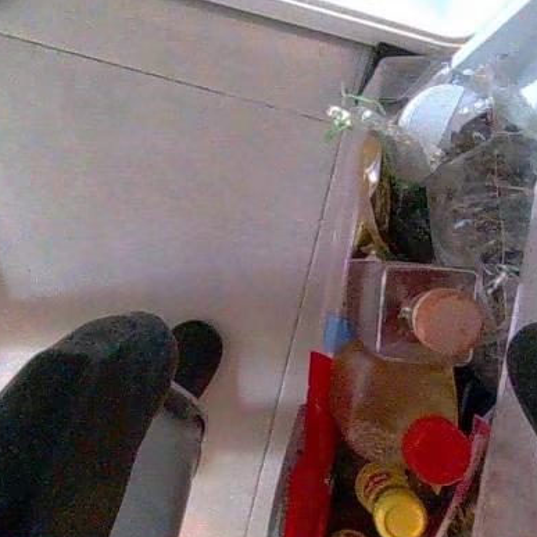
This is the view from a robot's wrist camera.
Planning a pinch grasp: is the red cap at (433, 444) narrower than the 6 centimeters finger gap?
Yep

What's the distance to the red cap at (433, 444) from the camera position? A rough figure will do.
~33 centimeters

